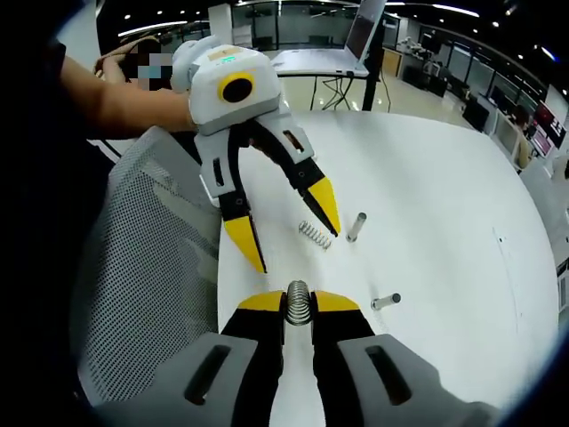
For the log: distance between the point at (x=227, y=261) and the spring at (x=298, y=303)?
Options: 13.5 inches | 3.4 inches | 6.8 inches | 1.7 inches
6.8 inches
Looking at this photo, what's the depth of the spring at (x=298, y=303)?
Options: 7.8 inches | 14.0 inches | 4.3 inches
4.3 inches
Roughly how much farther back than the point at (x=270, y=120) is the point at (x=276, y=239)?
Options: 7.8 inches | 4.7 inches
4.7 inches
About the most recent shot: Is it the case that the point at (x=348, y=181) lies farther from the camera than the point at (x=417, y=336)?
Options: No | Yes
Yes
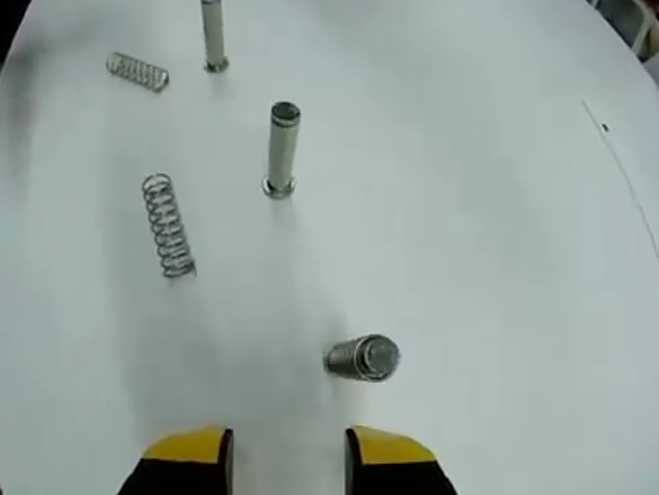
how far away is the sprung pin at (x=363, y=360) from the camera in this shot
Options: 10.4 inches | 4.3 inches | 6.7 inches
4.3 inches
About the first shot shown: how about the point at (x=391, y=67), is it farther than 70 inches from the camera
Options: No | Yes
Yes
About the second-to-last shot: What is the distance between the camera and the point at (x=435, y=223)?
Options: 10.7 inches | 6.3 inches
10.7 inches
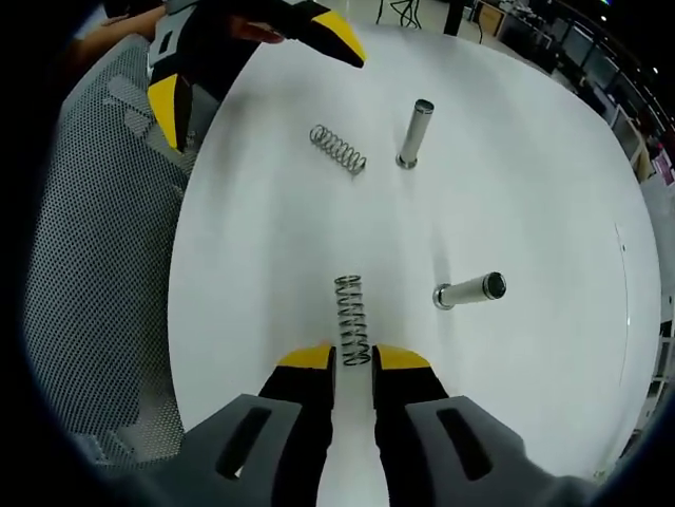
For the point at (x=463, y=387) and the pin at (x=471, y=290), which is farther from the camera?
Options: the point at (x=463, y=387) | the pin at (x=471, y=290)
the point at (x=463, y=387)
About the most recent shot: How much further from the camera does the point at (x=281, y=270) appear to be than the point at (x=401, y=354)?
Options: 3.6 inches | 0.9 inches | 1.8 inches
1.8 inches
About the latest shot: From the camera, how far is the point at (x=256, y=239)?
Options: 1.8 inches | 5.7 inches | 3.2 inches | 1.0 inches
5.7 inches
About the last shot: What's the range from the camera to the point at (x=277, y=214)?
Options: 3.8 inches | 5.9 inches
5.9 inches
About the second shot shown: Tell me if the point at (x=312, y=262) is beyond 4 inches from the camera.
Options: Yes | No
Yes
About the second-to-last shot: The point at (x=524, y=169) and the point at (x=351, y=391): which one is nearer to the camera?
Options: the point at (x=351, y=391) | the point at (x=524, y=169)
the point at (x=351, y=391)
